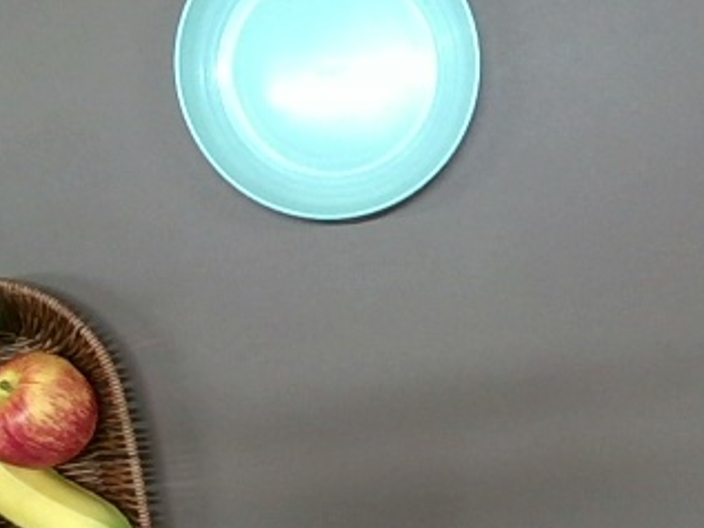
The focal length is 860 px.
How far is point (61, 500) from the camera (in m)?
0.568
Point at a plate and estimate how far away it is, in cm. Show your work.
Pixel: (327, 34)
Opposite edges: (176, 64), (478, 64)
Apparent span = 478 - 176 = 302 px
Actual span ≈ 19.8 cm
Depth = focal length · actual span / apparent span = 860 · 19.8 / 302 = 56.4 cm
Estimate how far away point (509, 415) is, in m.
0.596
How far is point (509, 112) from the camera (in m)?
0.578
